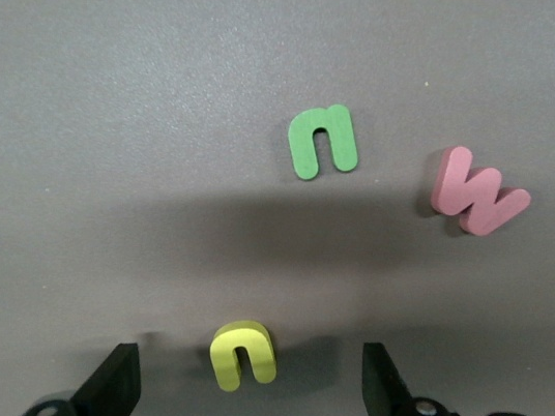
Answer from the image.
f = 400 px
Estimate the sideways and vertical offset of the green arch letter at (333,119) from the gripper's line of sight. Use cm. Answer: 3.1 cm to the right, 9.3 cm up
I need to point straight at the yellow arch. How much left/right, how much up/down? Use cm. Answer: 0.1 cm to the left, 1.2 cm up
